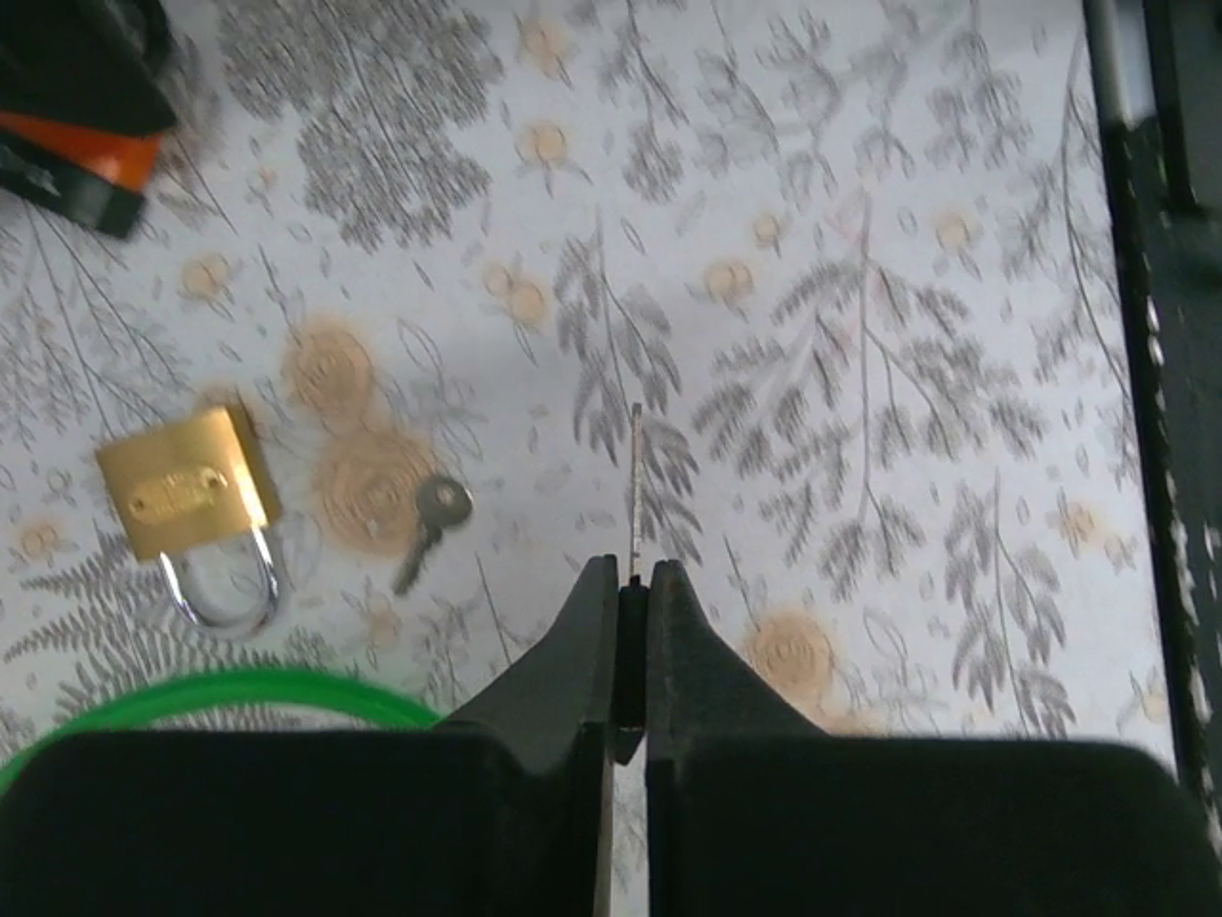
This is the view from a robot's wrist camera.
[request] open gripper how much for the padlock located at (188, 476)?
[reply] 1.9 inches
[request] In the real world, how long is the padlock located at (188, 476)?
[reply] 2.9 inches
[request] Report the depth value at the padlock located at (188, 476).
[reply] 9.9 inches
[request] distance camera the small key located at (440, 495)
[reply] 10.4 inches
